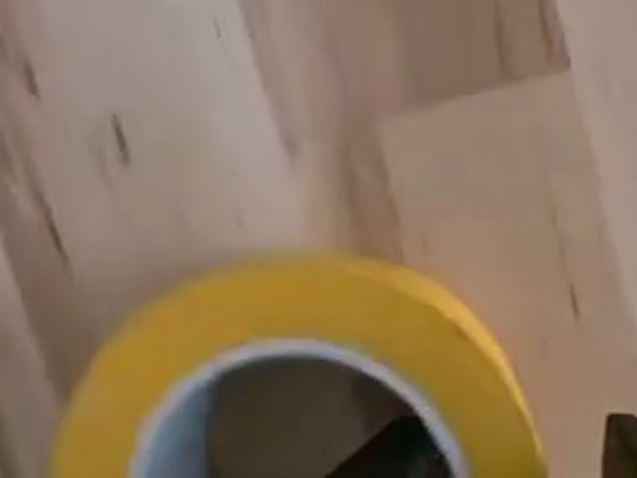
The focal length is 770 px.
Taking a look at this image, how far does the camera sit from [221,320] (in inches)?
3.72

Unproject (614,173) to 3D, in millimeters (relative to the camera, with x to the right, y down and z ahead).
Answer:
(44, -10, 110)

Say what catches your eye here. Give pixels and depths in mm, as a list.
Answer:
- yellow tape roll [131,398]: 97 mm

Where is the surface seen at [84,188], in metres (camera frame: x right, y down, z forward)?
(-0.034, -0.007, 0.122)

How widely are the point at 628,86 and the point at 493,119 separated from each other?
0.020 metres

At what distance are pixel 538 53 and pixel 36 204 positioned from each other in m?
0.078

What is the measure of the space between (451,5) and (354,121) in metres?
0.022

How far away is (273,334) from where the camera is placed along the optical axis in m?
0.094

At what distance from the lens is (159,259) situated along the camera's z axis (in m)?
0.121

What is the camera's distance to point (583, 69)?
111 mm

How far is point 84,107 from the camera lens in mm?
122

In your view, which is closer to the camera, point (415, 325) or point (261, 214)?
point (415, 325)

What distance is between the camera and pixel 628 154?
0.110m

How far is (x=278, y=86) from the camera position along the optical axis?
0.118 metres

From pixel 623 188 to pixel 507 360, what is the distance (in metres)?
0.031

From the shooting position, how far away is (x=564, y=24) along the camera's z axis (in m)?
0.111

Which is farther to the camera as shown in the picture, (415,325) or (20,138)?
(20,138)

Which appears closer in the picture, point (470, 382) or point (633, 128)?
point (470, 382)
